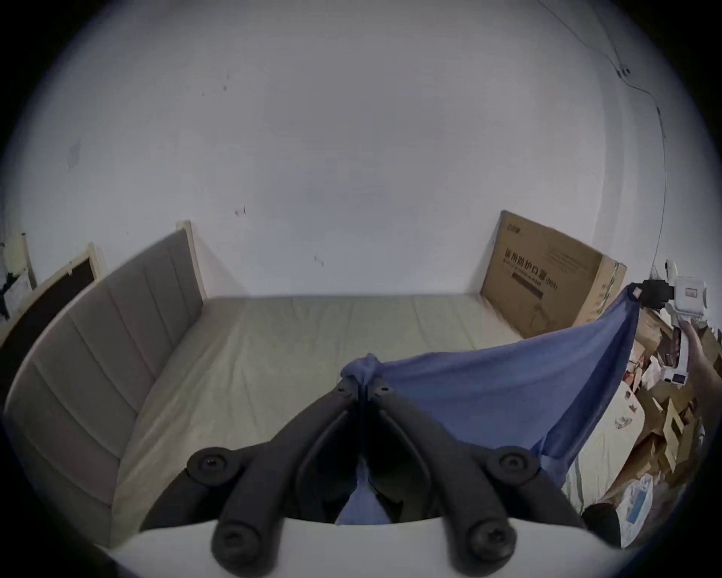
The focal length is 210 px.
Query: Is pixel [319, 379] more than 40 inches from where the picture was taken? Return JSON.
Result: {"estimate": false}
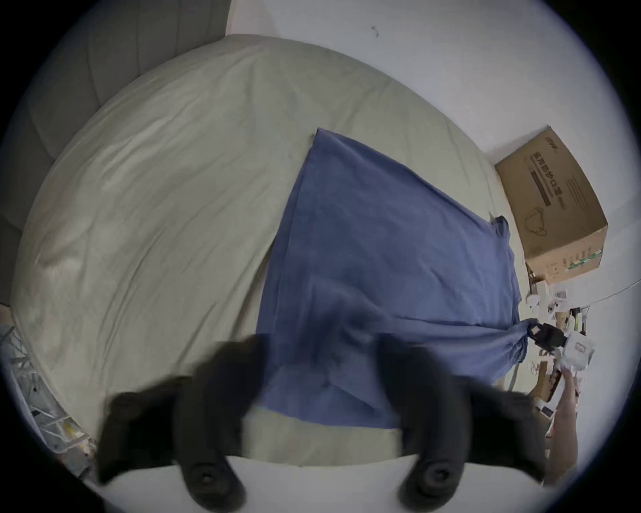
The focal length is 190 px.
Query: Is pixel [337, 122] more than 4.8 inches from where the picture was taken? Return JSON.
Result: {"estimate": true}
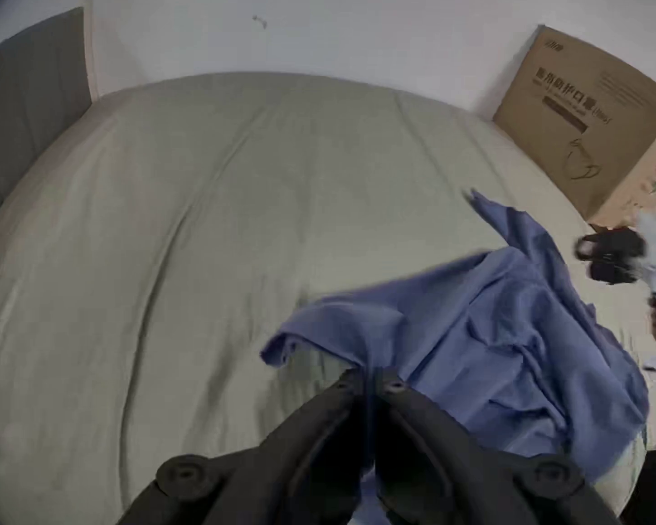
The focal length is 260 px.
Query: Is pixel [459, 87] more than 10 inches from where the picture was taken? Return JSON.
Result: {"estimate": true}
